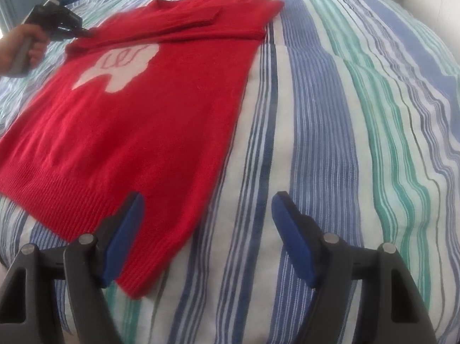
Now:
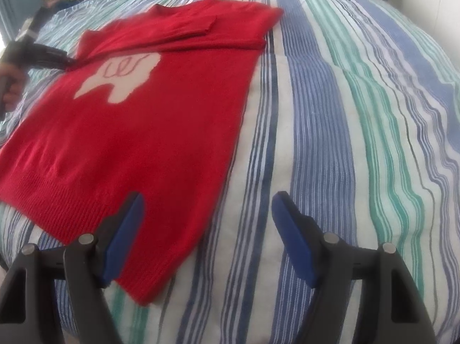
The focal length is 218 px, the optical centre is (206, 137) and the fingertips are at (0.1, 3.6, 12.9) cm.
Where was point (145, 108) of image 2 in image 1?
[143, 96]
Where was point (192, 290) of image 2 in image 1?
[187, 282]
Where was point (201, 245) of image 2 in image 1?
[197, 235]
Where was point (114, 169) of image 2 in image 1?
[109, 157]
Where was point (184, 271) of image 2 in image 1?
[178, 263]
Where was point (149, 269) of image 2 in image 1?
[142, 260]
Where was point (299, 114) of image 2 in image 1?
[299, 101]
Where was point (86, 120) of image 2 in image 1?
[83, 110]
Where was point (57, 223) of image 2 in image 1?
[51, 212]
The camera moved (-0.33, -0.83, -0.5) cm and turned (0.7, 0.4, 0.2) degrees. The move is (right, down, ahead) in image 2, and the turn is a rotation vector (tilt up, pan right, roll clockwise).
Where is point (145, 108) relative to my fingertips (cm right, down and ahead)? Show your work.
Match in image 1: (143, 96)
Lens distortion: small
With the camera's turn undone = (143, 96) rotated by (-0.7, -0.4, -0.2) degrees = (141, 99)
Parallax in y = 99 − 108 = -9 px, too small to triangulate
Depth by eye ≈ 20.9 cm
Right of the camera ≈ -6.1 cm
Down from the camera ≈ -2.9 cm
From the fingertips = (right, down, depth) − fingertips = (-6.1, -2.9, 20.9) − (0.1, 3.6, 12.9) = (-6.2, -6.5, 8.0) cm
Between the fingers? no
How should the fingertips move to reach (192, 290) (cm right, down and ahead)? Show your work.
Match in image 1: (187, 282)
Lens distortion: too large to triangulate
Depth by eye ≈ 11.4 cm
Right of the camera ≈ -0.9 cm
Down from the camera ≈ 9.8 cm
From the fingertips = (right, down, depth) − fingertips = (-0.9, 9.8, 11.4) − (0.1, 3.6, 12.9) = (-1.0, 6.2, -1.5) cm
Between the fingers? no
